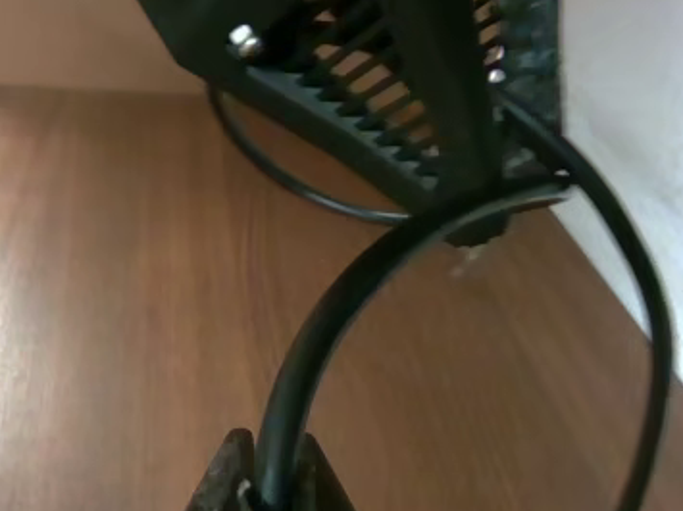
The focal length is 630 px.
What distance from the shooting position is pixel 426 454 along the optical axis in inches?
20.56

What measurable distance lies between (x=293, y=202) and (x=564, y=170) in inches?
24.29

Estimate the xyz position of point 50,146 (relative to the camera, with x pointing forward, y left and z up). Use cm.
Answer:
(73.5, 35.9, 13.4)

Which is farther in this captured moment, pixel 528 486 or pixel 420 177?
pixel 528 486

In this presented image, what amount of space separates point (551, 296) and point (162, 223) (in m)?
0.435

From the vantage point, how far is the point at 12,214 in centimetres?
63.2

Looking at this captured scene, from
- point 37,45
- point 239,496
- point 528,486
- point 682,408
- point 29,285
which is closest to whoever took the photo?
point 239,496

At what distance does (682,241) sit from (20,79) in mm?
840

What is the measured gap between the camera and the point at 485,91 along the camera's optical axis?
11.7cm

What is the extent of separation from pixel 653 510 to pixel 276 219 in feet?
1.464

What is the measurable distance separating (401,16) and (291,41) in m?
0.028

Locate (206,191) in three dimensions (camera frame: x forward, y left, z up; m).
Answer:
(0.730, 0.161, 0.077)

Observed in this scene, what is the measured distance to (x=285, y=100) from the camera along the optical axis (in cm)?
13.0

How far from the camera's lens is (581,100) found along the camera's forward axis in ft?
2.640

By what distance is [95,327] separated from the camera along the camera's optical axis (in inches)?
21.40

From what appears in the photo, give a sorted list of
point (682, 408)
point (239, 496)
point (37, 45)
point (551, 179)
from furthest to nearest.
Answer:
point (37, 45) > point (682, 408) > point (551, 179) > point (239, 496)

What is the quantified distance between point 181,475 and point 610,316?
0.490m

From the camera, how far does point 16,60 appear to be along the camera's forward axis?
2.653ft

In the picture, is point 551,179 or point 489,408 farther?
point 489,408

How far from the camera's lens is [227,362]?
1.799 feet

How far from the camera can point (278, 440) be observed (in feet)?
0.267

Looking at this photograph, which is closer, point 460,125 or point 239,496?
point 239,496

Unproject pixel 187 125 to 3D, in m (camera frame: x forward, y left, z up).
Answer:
(0.836, 0.212, 0.178)
